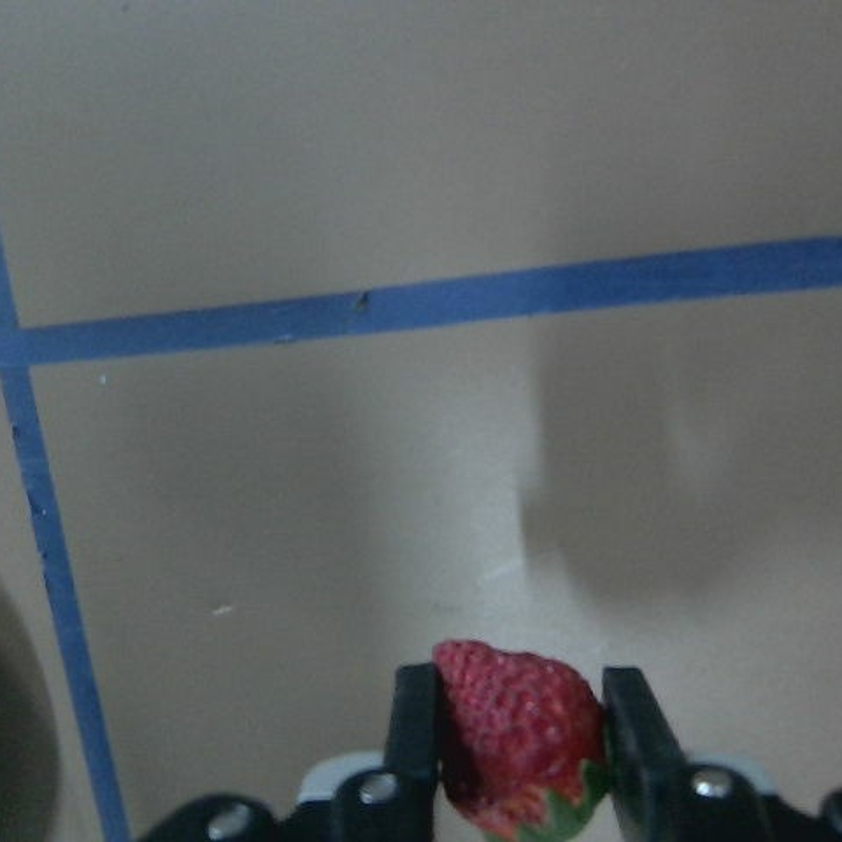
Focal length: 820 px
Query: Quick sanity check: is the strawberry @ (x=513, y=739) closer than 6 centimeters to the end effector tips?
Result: yes
